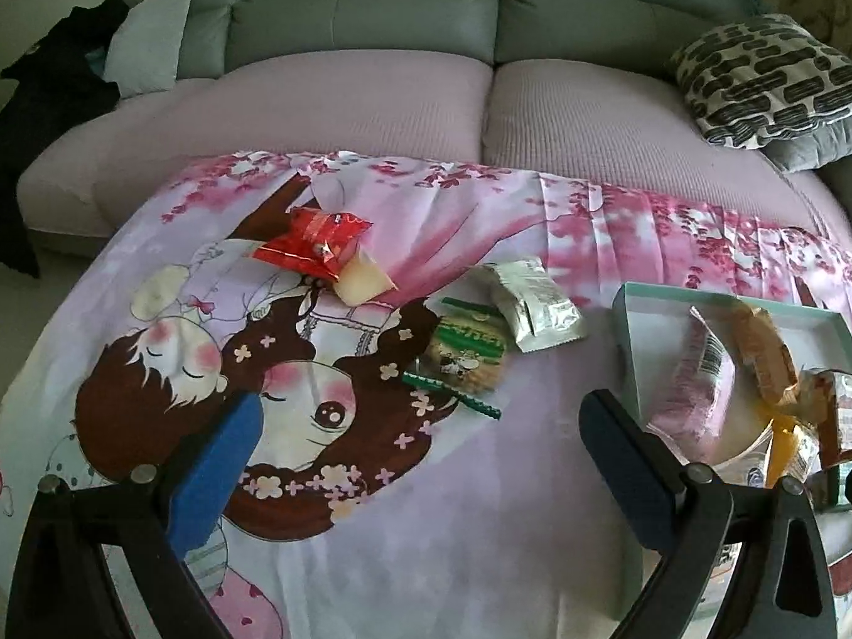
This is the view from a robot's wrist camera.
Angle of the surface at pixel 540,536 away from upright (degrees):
90°
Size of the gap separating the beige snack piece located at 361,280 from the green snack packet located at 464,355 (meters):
0.037 metres
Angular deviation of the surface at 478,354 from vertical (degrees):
86°
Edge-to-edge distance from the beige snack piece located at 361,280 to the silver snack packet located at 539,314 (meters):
0.066 metres
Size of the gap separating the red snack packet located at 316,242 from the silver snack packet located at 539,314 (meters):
0.097 metres
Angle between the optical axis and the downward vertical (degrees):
36°
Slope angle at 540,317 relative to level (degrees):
28°
